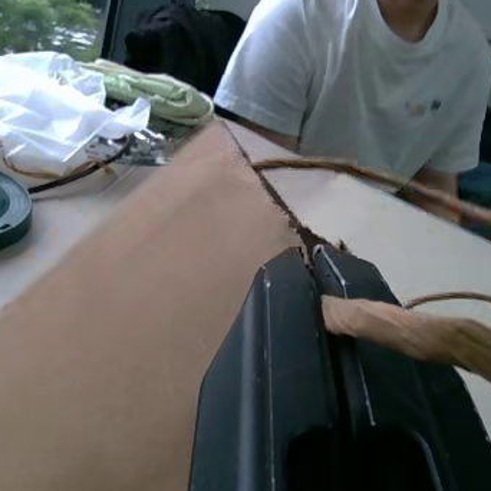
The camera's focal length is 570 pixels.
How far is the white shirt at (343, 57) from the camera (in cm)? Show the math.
Physical size ≈ 42.1 cm
Edges: (251, 17), (483, 120)
Apparent size = sqrt((483 - 251)^2 + (120 - 17)^2) = 254 px
Depth = focal length * physical size / apparent size = 570 * 42.1 / 254 = 94.5 cm
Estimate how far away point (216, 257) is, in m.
0.127
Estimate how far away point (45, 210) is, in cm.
45.4
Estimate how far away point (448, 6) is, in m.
0.864
